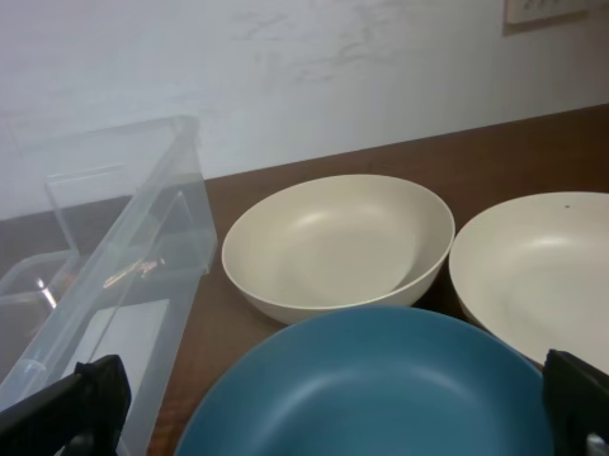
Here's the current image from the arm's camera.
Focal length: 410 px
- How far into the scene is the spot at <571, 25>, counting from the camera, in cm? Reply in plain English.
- Close to 54.2 cm.
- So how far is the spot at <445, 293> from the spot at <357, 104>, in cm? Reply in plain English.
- ~34.0 cm
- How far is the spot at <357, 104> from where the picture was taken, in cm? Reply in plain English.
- About 58.5 cm.
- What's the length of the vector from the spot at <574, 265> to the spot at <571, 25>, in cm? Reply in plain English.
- I get 39.7 cm.
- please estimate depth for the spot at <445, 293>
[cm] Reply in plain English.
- That's 33.9 cm.
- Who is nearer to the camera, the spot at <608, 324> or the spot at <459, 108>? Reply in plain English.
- the spot at <608, 324>
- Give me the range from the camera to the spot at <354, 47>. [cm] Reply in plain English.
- 54.3 cm, roughly.
